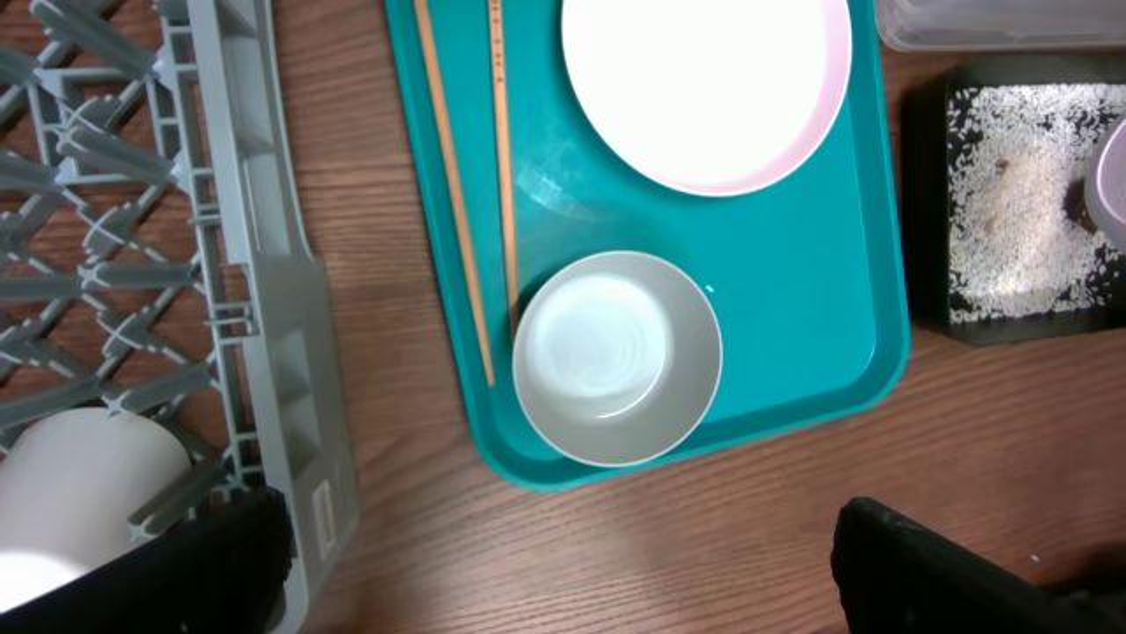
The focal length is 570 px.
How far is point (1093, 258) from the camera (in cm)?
43.1
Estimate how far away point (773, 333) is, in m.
0.385
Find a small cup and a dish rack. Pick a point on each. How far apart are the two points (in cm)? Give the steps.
Small cup: pixel (620, 342), depth ≈ 35.9 cm
Dish rack: pixel (217, 164), depth ≈ 22.0 cm
Offset across the image ≈ 18.5 cm
Depth offset = 35.9 - 22.0 = 13.9 cm
Straight-line distance = √(offset across the image² + depth offset²) = √(18.5² + 13.9²) = 23.1 cm
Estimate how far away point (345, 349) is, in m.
0.334
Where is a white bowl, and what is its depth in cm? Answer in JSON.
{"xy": [709, 78], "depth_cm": 35.6}
